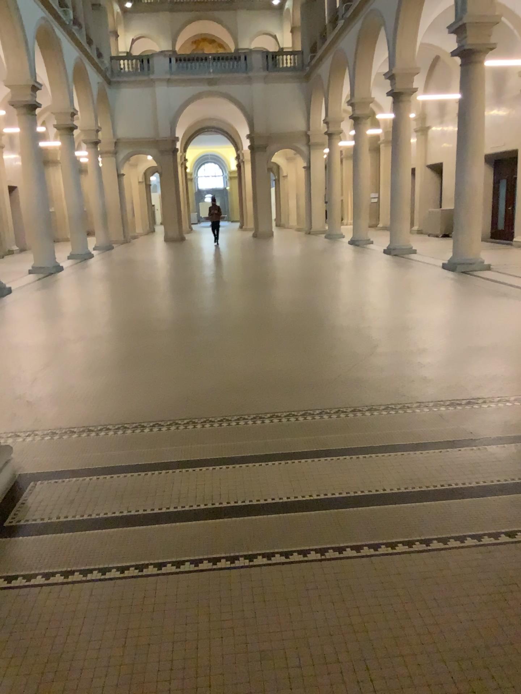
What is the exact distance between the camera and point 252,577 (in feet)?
7.86

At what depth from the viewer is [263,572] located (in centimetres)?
242

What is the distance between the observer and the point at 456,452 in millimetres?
3494

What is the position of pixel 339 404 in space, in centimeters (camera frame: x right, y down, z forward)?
(60, 49, 435)

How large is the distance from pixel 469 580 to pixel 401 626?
1.33 ft

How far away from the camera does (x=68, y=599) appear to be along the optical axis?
233 cm

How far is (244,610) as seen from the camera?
223cm

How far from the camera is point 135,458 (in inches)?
143

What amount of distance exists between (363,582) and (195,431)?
192cm

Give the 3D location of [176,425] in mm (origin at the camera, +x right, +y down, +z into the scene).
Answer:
(-593, 617, 4117)

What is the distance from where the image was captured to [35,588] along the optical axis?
241 centimetres

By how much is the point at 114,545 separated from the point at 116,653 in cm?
69

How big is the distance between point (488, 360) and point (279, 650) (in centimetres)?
362

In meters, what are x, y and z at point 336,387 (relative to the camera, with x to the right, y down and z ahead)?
(0.62, 0.39, 4.64)

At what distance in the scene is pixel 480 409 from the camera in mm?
4133

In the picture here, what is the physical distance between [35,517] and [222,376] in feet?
7.44

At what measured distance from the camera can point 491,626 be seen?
209 centimetres
